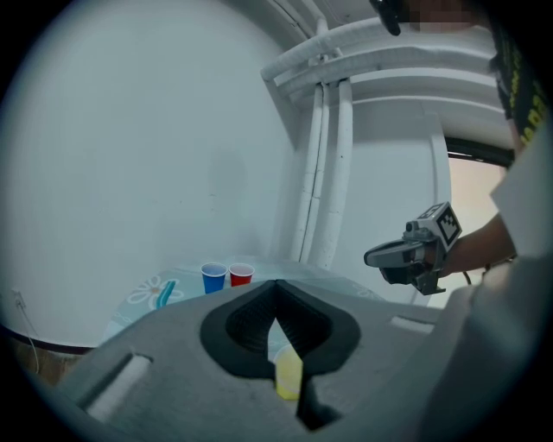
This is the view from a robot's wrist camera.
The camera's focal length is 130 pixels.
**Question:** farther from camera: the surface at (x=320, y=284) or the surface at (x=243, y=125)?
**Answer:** Of the surface at (x=320, y=284) and the surface at (x=243, y=125), the one sitting further away is the surface at (x=243, y=125).

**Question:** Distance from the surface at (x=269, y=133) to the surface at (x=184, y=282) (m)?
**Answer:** Taking depth into account, the surface at (x=184, y=282) and the surface at (x=269, y=133) are 1.007 metres apart.

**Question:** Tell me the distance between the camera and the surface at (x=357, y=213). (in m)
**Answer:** Measured from the camera, the surface at (x=357, y=213) is 0.761 metres away.

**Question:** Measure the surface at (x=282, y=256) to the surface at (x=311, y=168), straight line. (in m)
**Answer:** The vector from the surface at (x=282, y=256) to the surface at (x=311, y=168) has a length of 0.715 metres.

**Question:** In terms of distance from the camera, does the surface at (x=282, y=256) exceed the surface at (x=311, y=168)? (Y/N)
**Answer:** Y

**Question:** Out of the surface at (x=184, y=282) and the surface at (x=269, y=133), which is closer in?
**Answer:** Between the surface at (x=184, y=282) and the surface at (x=269, y=133), the lens is nearest to the surface at (x=184, y=282).

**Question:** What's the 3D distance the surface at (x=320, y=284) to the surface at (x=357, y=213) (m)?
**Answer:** As the crow flies, the surface at (x=320, y=284) to the surface at (x=357, y=213) is 0.541 metres.

